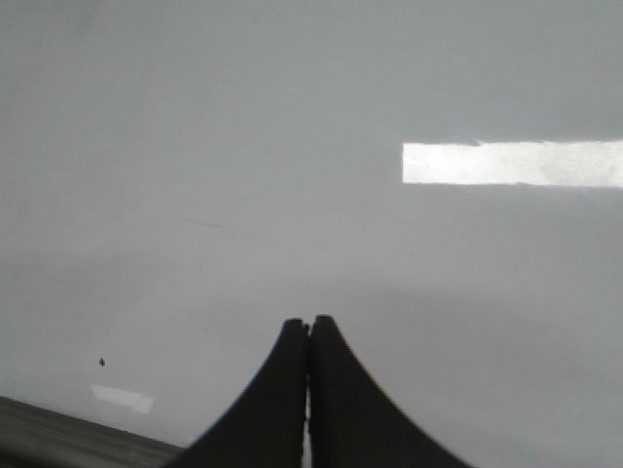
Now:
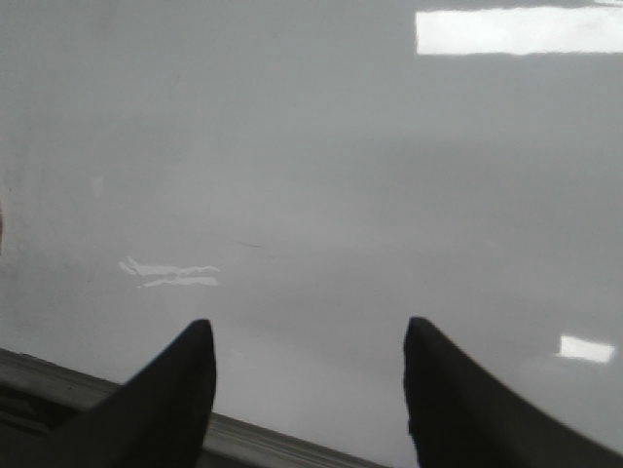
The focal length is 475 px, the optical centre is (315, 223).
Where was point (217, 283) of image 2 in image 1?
[173, 269]
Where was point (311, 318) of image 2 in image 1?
[280, 304]
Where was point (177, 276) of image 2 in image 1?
[128, 263]
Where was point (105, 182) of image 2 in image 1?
[66, 168]
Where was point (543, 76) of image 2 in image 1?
[534, 43]
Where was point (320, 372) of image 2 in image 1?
hidden
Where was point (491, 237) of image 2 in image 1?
[489, 203]
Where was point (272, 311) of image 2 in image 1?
[233, 298]
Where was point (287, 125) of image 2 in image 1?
[267, 102]
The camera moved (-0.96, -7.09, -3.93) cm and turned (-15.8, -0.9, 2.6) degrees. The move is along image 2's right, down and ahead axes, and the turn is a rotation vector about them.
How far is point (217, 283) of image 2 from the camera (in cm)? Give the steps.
In image 1: (173, 269)
Lens distortion: small
Without the rotation = (173, 269) rotated by (15.8, 0.9, -2.6) degrees = (179, 143)
Shift in y = 143 - 283 = -140 px
Pixels from centre = 143 - 223 = -80 px
Depth = (focal length × move down - pixels from centre × move ahead) / shift = (475 × (-7.09) - (-80) × (-3.93)) / (-140) = (-3367.75 - 314.4) / (-140) = -3682.15 / (-140) = 26.3 cm
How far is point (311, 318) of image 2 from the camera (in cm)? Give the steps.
In image 1: (280, 304)
Lens distortion: small
Without the rotation = (280, 304) rotated by (15.8, 0.9, -2.6) degrees = (289, 173)
Shift in y = 173 - 318 = -145 px
Pixels from centre = 173 - 223 = -50 px
Depth = (focal length × move down - pixels from centre × move ahead) / shift = (475 × (-7.09) - (-50) × (-3.93)) / (-145) = (-3367.75 - 196.5) / (-145) = -3564.25 / (-145) = 24.6 cm
